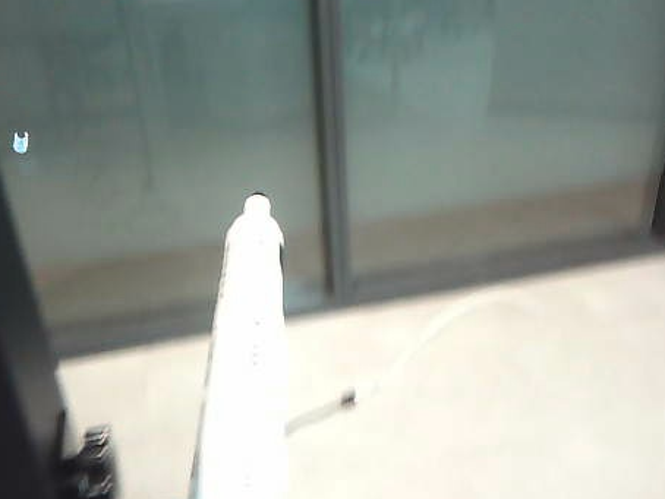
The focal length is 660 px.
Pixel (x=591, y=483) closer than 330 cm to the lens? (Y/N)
Y
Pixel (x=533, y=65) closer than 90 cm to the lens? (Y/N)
N
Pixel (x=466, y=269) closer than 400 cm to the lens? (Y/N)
Y
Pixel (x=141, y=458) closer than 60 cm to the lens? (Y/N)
N
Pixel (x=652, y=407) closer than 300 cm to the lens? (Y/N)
Y
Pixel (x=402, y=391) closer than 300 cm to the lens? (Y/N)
Y
